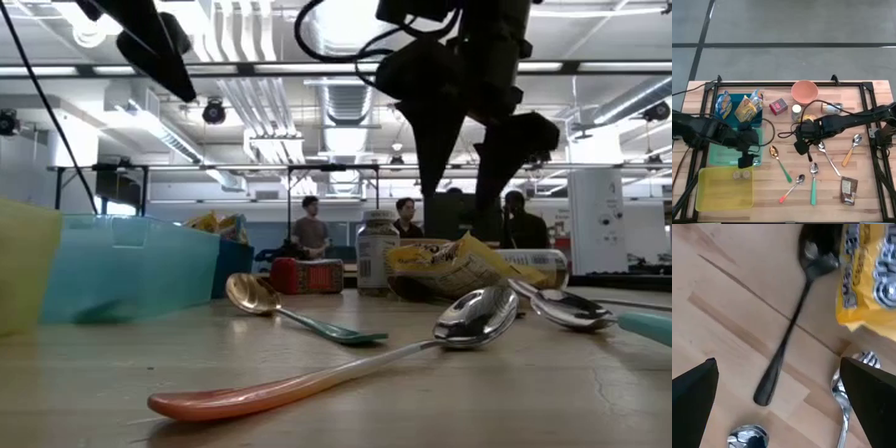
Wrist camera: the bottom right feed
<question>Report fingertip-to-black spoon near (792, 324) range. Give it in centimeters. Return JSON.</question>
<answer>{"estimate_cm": 9.1}</answer>
